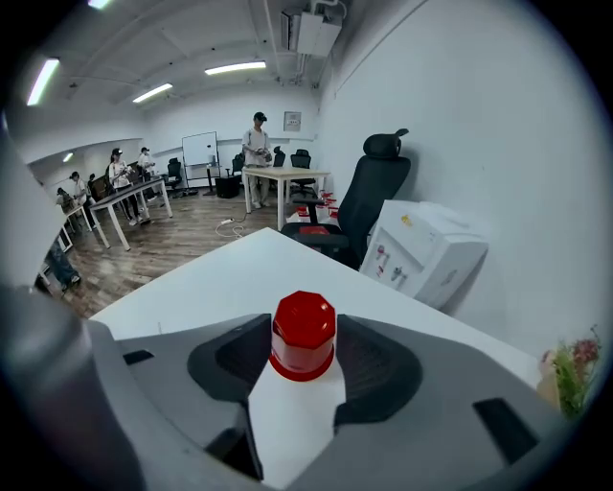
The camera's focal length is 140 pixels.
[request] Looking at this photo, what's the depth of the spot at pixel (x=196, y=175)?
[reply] 372.0 cm.
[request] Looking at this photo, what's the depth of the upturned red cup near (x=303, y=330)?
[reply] 9.2 cm.
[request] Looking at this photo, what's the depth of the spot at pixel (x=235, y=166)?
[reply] 355.4 cm.
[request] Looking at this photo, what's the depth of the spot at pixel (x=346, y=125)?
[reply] 149.8 cm.
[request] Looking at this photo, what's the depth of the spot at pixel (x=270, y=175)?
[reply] 165.9 cm.
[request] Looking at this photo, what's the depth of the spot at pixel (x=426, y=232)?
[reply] 31.0 cm.
